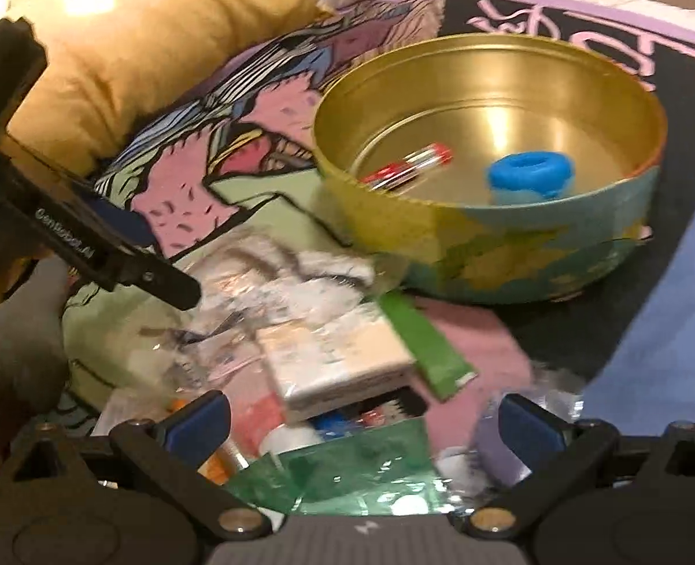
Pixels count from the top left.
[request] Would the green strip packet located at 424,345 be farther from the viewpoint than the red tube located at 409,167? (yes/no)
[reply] No
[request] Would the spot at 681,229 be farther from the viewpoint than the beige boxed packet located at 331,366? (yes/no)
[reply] Yes
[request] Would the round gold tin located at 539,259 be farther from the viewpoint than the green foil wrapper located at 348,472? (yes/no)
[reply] Yes
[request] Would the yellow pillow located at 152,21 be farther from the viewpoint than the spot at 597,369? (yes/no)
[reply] Yes
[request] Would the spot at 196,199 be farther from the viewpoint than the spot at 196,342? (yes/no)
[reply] Yes
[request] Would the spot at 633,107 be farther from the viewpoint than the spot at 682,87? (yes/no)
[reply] No
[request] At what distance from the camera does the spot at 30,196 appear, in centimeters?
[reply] 15.7 cm
